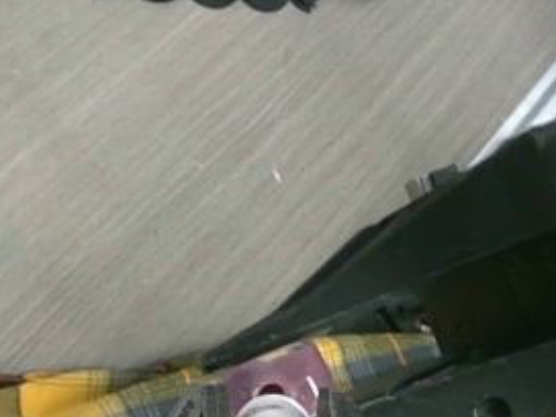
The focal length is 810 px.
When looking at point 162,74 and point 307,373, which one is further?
point 162,74

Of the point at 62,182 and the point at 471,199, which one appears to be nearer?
the point at 471,199

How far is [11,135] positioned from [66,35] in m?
0.07

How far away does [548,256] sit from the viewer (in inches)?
7.87

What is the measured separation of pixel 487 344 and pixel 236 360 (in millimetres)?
74

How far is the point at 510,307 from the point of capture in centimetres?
21.8

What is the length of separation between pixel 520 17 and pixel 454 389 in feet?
1.72

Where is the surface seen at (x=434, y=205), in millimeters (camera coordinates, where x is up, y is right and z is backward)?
(0, 38, -199)

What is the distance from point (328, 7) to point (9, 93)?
225 mm

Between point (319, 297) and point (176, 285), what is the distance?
9.88 inches

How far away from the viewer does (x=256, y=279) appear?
483 mm

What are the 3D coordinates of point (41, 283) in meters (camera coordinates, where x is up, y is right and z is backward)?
(-0.039, -0.121, -0.412)

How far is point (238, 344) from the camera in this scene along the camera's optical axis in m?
0.22

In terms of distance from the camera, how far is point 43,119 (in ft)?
1.40

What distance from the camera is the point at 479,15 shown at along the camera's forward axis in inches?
24.85

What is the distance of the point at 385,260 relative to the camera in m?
0.21

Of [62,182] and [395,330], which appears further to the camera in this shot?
[395,330]

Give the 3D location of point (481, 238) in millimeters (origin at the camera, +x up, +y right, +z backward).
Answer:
(-7, 48, -191)

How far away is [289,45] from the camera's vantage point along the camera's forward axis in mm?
523

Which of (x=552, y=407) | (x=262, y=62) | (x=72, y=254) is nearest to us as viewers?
(x=552, y=407)

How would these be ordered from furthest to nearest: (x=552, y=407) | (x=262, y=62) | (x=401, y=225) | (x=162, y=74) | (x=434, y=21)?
(x=434, y=21), (x=262, y=62), (x=162, y=74), (x=401, y=225), (x=552, y=407)

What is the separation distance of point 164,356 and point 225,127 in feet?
0.46

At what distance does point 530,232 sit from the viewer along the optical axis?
181 millimetres
